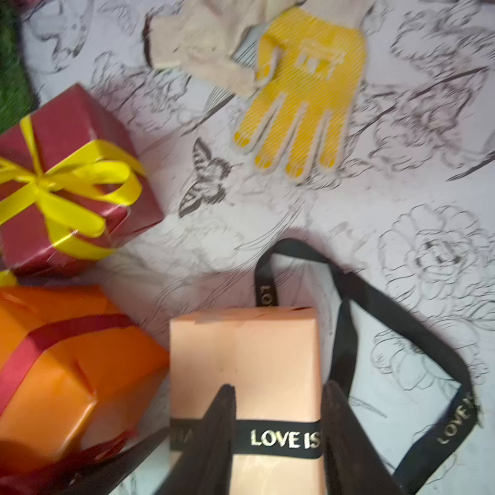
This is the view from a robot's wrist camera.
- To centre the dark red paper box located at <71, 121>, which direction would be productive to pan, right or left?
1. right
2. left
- 2
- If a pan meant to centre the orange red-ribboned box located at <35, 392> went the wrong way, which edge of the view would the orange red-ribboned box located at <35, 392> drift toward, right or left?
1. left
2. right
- 1
